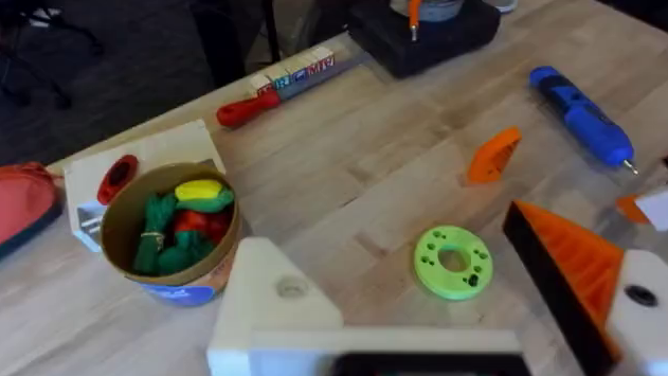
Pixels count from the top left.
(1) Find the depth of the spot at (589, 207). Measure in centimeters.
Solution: The distance between the lens and the spot at (589, 207) is 52 centimeters.
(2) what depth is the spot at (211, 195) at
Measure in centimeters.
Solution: In this image, the depth of the spot at (211, 195) is roughly 40 centimeters.
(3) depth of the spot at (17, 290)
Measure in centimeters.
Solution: The spot at (17, 290) sits 45 centimeters from the camera.
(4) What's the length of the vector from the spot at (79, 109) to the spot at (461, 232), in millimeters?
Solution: A straight line from the spot at (79, 109) to the spot at (461, 232) would be 2128 millimeters long.
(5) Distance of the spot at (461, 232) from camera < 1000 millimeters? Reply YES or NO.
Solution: YES
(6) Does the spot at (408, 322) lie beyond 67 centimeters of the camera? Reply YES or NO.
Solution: NO
